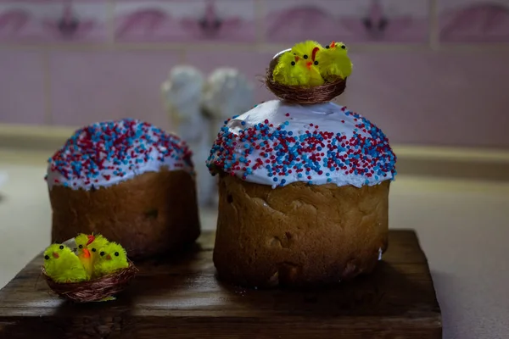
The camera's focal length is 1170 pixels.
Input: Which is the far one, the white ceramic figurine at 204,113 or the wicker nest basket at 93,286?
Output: The white ceramic figurine
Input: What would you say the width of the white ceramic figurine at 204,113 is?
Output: Approximately 7.4 centimetres
